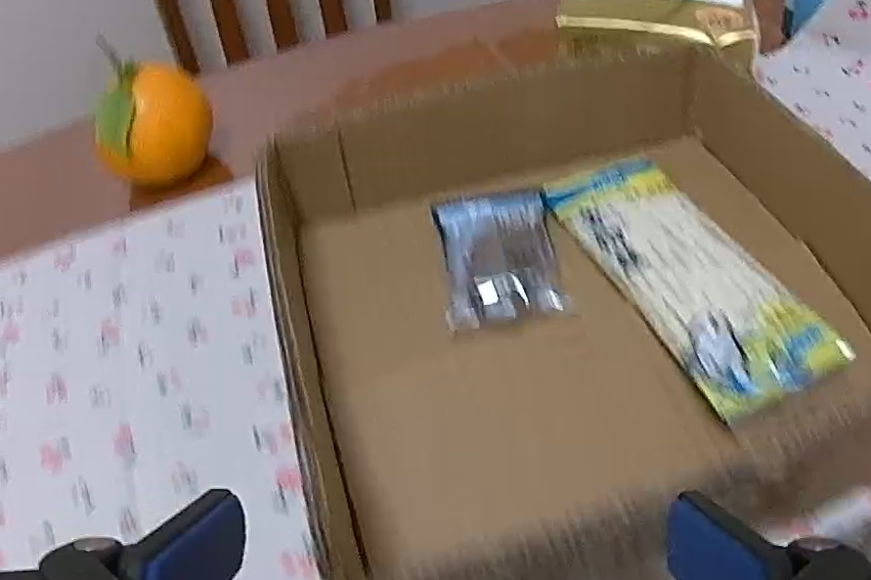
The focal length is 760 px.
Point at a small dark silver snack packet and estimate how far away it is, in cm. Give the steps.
Pixel: (502, 264)
Opposite edges: (447, 266), (553, 250)
Apparent span = √((553 − 447)² + (266 − 250)²) = 107 px
Real span ≈ 5.0 cm
Distance = focal length × real span ÷ apparent span = 760 × 5.0 ÷ 107 = 35.5 cm
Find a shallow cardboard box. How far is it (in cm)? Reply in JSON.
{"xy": [824, 453], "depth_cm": 22.2}
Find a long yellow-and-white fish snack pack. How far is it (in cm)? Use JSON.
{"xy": [691, 279], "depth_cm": 32.4}
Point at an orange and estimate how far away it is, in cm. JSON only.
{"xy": [156, 123], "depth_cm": 43.3}
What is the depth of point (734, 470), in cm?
20.7
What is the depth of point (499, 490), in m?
0.278
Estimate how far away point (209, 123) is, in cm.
46.6
